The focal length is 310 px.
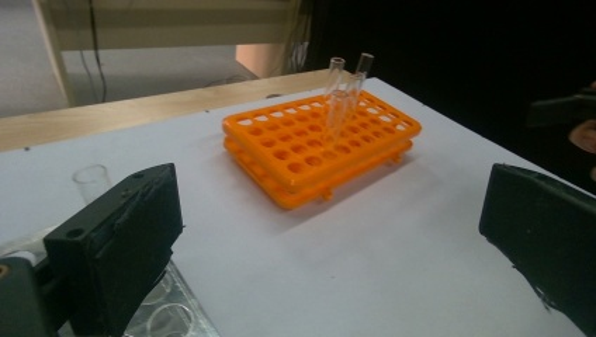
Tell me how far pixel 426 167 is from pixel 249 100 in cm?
29.9

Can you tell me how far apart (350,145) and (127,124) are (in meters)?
0.292

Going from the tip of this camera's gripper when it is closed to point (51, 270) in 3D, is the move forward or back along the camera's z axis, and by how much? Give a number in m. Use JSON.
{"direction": "back", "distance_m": 0.055}

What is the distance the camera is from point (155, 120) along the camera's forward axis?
1.382 feet

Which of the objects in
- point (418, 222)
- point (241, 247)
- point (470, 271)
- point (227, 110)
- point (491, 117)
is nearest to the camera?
point (241, 247)

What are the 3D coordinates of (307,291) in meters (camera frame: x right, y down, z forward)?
(0.008, 0.099, 0.246)

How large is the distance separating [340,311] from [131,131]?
1.000 feet

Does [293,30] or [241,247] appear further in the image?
[293,30]

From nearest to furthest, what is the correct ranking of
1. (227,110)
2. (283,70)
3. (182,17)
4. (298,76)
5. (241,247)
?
(241,247) < (227,110) < (298,76) < (182,17) < (283,70)

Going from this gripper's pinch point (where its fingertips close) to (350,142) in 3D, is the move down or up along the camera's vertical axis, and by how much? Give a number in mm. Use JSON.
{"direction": "up", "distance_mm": 31}

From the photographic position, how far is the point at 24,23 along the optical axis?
7.133ft

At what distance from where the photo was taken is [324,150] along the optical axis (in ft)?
1.050

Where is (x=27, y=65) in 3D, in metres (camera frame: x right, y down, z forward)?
(-1.549, -0.592, 1.736)

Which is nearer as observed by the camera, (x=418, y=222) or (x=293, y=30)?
(x=418, y=222)

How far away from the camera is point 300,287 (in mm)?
248

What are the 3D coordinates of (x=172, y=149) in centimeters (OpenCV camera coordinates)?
(-14.4, -2.2, 35.0)

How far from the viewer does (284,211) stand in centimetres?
30.9

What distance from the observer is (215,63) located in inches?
87.21

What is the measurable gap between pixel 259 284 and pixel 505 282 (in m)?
0.236

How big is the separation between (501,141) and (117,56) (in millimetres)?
2217

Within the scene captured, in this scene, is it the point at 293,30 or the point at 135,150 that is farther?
the point at 293,30

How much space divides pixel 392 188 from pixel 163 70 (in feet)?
6.503

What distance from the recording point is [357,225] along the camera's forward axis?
0.314m

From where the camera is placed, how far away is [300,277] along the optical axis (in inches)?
10.02

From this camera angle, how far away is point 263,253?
26.6 cm

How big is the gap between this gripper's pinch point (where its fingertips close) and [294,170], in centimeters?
18.6

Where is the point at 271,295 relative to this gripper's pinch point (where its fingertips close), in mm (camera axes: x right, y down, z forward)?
(-30, 97, 126)
